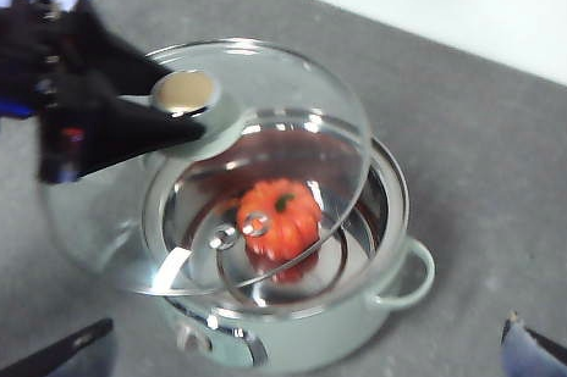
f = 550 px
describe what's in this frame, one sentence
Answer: A robot gripper holds a glass lid by its knob over a pale green pot with a small orange-red pumpkin inside, on a grey surface.
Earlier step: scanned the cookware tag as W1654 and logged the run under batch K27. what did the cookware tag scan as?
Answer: The cookware tag scanned as W1654.
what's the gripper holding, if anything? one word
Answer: Lid
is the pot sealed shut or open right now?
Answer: The pot is open.
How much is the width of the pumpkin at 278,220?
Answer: 75 millimetres
